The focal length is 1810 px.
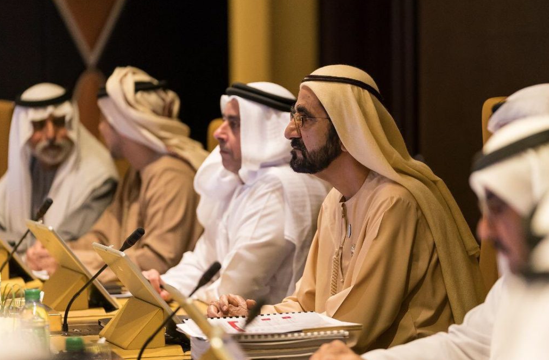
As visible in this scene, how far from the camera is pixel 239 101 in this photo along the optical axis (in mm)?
8196

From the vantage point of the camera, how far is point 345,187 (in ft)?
19.8

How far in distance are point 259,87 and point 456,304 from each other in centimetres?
290

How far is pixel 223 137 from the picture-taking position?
26.9 ft

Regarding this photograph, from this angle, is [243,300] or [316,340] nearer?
[316,340]

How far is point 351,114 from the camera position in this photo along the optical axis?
5891 mm

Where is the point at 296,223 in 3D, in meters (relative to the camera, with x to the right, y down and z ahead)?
(0.09, 0.18, 7.34)

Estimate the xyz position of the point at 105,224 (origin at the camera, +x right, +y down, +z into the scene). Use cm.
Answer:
(-94, 25, 1006)

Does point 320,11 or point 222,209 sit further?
point 320,11

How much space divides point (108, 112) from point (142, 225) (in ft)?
3.30

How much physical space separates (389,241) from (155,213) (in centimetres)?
413

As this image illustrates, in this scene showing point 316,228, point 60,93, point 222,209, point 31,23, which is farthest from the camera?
point 31,23

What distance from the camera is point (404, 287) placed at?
5404mm

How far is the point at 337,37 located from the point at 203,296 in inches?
160

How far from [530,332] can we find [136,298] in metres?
2.98

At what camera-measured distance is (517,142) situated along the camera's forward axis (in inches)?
121

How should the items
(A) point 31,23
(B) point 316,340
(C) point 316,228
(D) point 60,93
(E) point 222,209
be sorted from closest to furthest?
(B) point 316,340 < (C) point 316,228 < (E) point 222,209 < (D) point 60,93 < (A) point 31,23

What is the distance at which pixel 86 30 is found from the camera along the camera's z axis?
13909 mm

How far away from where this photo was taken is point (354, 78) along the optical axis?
5968 mm

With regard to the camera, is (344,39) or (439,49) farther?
(344,39)

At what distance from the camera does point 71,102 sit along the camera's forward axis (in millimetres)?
11332

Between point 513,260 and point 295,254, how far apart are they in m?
4.39

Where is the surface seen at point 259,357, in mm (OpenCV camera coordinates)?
(-37, 434, 4437)
